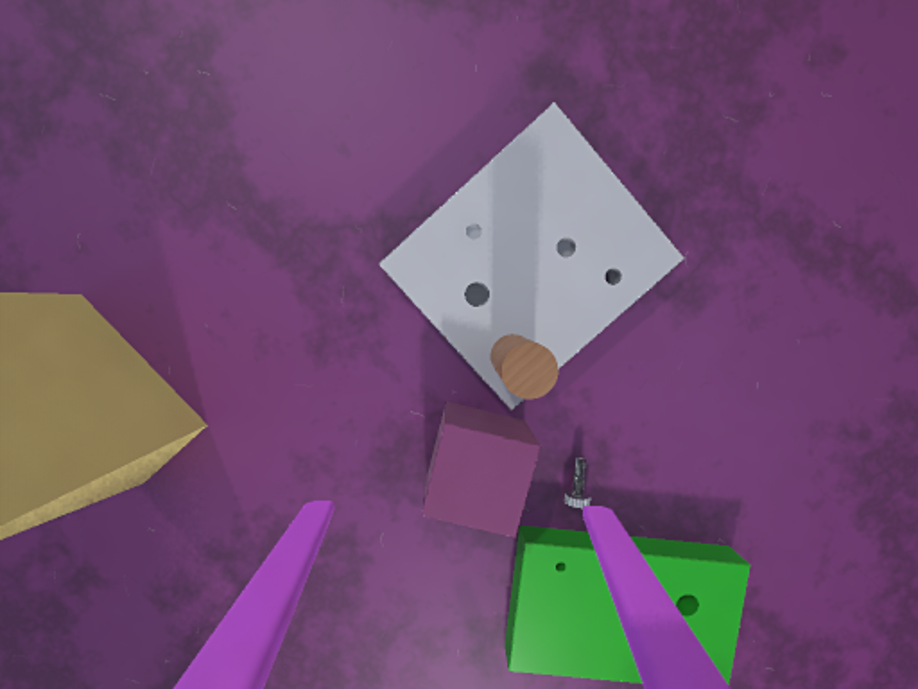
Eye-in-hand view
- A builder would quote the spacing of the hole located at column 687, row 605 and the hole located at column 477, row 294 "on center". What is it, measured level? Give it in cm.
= 17
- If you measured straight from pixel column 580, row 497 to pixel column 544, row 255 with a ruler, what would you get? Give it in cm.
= 11
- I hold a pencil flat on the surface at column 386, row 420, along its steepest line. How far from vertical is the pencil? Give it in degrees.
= 90
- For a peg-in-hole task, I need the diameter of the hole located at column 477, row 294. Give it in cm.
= 1
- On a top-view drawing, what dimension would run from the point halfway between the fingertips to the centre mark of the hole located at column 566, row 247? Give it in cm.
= 9
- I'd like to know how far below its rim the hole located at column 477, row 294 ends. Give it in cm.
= 1
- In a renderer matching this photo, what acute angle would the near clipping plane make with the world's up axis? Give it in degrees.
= 85
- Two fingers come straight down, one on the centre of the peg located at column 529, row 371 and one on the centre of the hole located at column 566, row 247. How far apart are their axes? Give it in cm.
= 5
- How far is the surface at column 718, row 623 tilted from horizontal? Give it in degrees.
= 0
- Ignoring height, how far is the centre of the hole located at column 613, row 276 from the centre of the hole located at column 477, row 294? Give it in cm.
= 6
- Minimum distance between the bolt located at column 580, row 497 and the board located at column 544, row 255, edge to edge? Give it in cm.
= 4
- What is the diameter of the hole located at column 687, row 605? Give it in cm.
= 1
